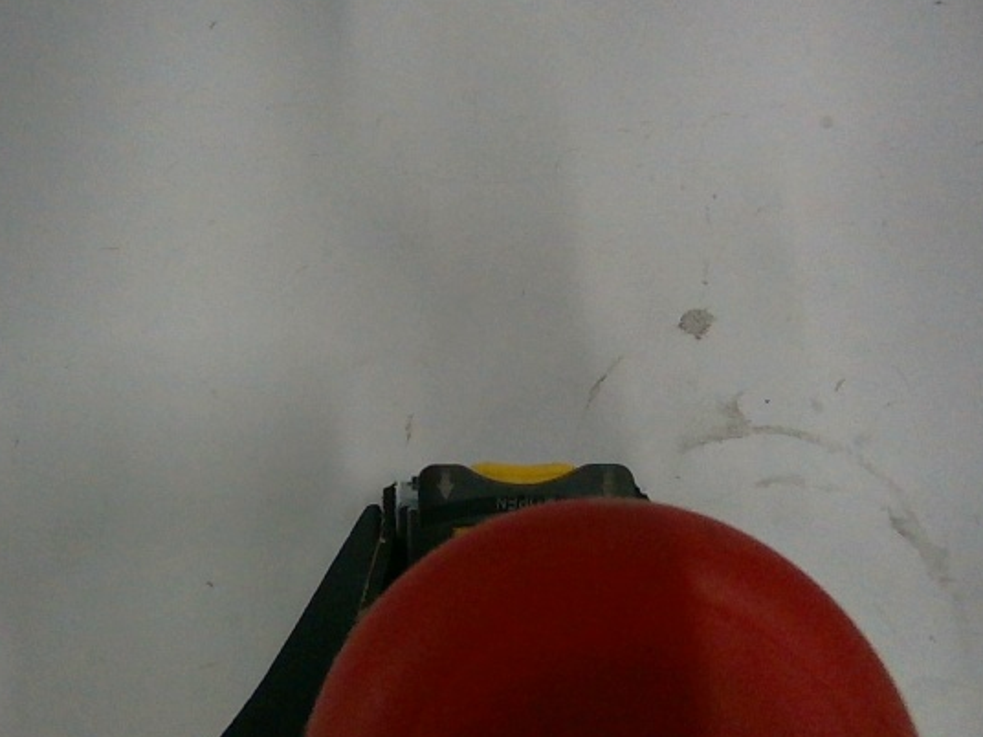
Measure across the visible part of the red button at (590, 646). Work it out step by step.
Physical size ≈ 4.2 cm
Edge pixels: (345, 646), (870, 646)
Apparent size = 870 − 345 = 525 px
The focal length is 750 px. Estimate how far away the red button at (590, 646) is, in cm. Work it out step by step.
Depth = focal length × physical size ÷ apparent size = 750 × 4.2 ÷ 525 = 6.0 cm
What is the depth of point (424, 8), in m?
0.129
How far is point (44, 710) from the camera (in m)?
0.108
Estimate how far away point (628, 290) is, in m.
0.121
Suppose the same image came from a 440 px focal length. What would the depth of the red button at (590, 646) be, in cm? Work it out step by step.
Depth = focal length × physical size ÷ apparent size = 440 × 4.2 ÷ 525 = 3.5 cm
